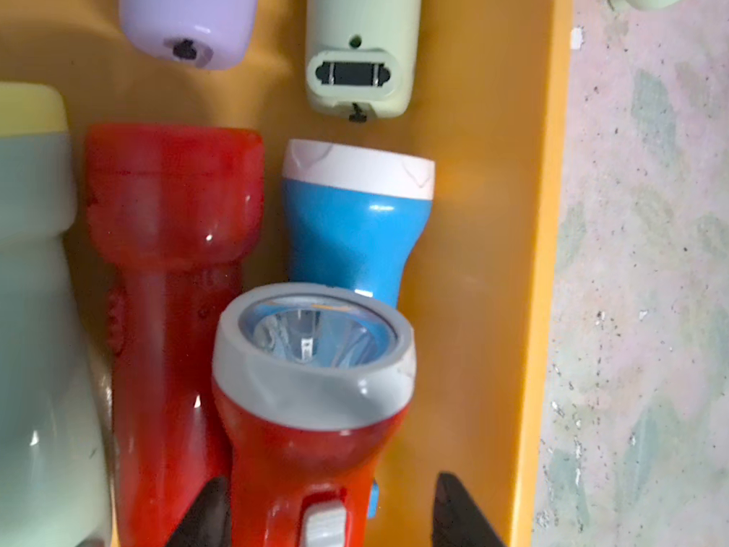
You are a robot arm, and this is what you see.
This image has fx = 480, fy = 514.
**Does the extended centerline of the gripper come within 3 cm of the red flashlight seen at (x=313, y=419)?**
Yes

